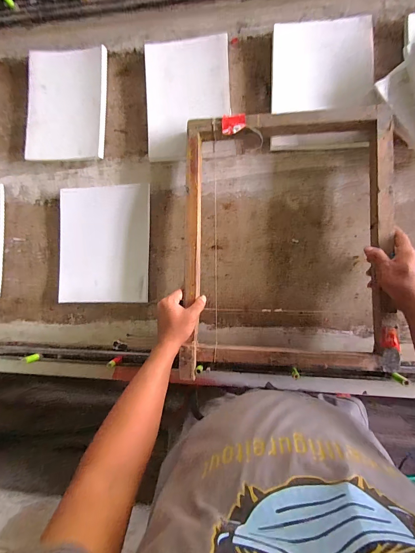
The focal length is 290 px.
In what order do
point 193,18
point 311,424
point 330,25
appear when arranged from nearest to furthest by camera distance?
point 311,424 < point 330,25 < point 193,18

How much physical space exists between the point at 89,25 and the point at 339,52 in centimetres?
57.5

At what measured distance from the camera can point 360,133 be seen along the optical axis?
0.562 meters

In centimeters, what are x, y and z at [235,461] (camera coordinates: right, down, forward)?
(3.3, 22.1, 34.0)

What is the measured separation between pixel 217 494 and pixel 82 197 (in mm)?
623

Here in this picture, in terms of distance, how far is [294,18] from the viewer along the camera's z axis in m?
0.630

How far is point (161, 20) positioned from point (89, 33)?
0.585ft

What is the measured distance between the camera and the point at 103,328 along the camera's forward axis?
660mm

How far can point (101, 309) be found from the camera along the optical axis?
26.10 inches

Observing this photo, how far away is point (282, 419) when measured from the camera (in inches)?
15.62

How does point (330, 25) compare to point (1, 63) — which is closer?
point (330, 25)

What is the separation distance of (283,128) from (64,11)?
1.971 feet

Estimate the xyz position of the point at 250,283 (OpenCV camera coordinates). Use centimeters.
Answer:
(9.6, 1.5, 63.3)

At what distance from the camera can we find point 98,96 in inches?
26.59

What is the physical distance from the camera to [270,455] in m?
0.337

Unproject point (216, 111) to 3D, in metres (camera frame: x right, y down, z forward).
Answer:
(0.021, -0.365, 0.631)

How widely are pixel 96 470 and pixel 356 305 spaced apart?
1.768 feet

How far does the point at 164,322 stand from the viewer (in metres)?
0.547

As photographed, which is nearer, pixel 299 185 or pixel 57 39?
pixel 299 185

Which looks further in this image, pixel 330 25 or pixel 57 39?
pixel 57 39

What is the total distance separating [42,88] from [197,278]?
1.951 feet

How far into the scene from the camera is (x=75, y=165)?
68.6cm

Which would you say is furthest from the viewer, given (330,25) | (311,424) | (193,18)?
(193,18)
